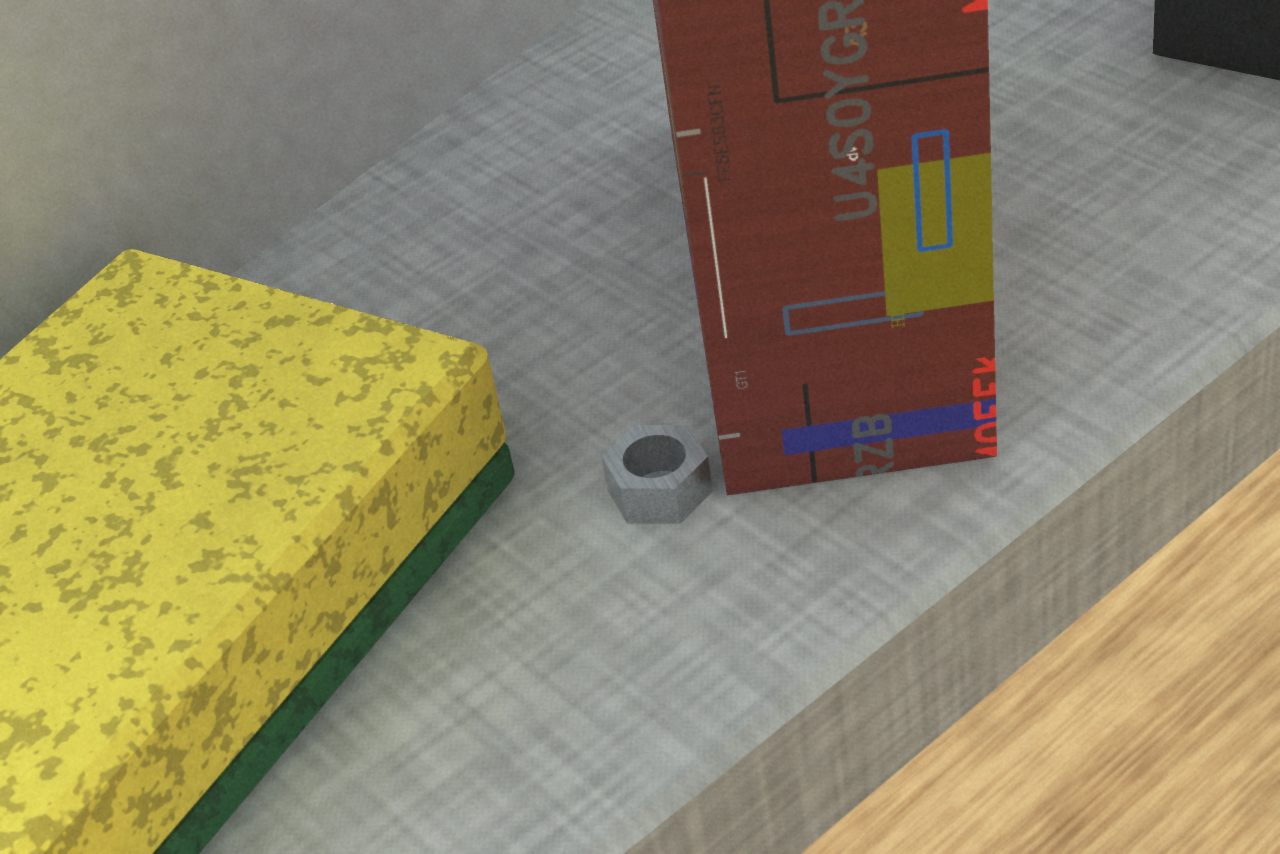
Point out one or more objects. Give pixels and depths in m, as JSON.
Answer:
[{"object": "nut", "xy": [656, 456], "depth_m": 0.287}]

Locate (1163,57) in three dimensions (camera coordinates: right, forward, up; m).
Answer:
(0.089, 0.351, 0.063)

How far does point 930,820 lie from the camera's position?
1350mm

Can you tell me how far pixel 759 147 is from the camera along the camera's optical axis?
0.807 ft

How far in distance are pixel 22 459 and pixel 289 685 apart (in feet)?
0.16

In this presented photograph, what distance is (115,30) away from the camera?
30.3 cm

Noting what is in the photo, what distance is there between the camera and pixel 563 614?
0.27 m

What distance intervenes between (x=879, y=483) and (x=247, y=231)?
0.390 feet

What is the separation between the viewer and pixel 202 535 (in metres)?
0.25

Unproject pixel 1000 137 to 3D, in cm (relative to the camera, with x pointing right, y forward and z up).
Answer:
(5.9, 33.9, 4.7)

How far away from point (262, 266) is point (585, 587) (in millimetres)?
97

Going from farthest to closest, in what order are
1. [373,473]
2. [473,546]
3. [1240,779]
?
[1240,779] > [473,546] > [373,473]

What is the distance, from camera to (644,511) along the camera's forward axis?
28.0 centimetres

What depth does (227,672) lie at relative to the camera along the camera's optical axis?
0.24m

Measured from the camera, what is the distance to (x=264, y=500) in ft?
0.84

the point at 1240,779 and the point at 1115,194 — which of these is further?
the point at 1240,779

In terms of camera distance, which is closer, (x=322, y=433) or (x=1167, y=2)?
(x=322, y=433)
